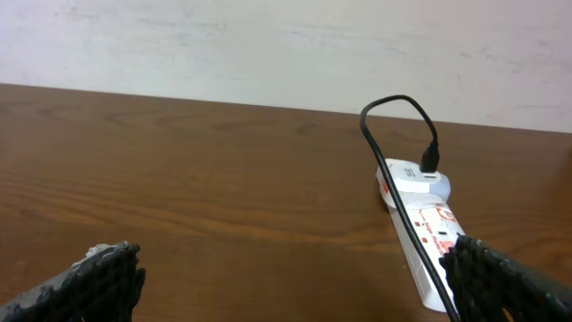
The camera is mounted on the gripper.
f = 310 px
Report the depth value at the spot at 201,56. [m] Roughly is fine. 0.58 m
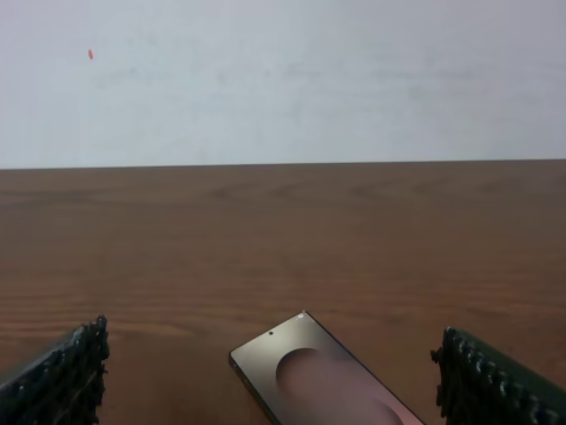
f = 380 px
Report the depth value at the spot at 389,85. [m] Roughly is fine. 0.59 m
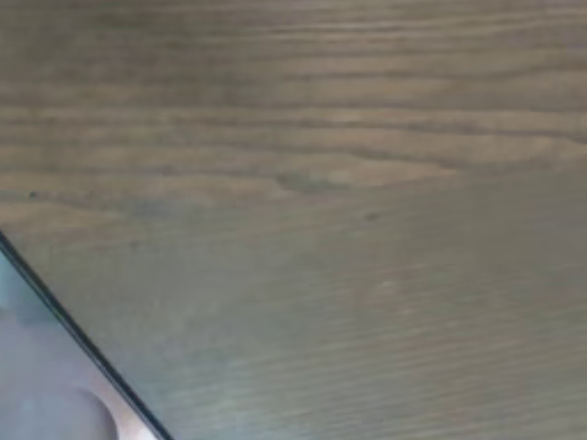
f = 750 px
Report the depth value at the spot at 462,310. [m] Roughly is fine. 0.41 m
